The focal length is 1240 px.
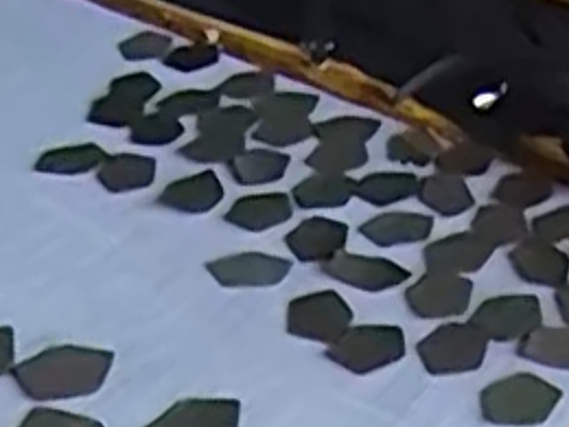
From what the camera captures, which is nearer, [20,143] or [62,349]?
[62,349]

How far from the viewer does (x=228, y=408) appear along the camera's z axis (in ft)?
2.263

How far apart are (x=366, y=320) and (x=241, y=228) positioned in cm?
12.6

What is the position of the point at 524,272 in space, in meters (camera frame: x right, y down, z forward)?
(0.166, 0.041, 0.860)

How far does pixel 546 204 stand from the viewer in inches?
36.94

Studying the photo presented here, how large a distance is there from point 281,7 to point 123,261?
430 mm

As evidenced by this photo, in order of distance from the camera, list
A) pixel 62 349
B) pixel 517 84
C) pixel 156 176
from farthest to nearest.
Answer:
pixel 517 84
pixel 156 176
pixel 62 349

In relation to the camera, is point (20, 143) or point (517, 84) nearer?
point (20, 143)

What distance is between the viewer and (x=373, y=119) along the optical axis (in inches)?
40.53

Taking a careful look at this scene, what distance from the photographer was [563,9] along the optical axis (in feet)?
4.044

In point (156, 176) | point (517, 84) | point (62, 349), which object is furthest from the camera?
point (517, 84)

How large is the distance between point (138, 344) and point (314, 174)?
0.267 meters

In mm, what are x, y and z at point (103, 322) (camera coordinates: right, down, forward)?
(-109, 66, 747)

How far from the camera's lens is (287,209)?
902 mm

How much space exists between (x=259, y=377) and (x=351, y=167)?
0.278 meters

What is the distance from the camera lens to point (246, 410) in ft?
2.266

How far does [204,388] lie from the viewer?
2.316 ft

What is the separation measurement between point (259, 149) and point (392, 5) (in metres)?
0.242

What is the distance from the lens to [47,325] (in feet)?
2.395

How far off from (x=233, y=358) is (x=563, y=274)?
0.258 meters

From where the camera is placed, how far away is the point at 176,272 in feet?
2.682

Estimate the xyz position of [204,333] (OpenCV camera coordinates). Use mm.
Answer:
(-49, 74, 760)
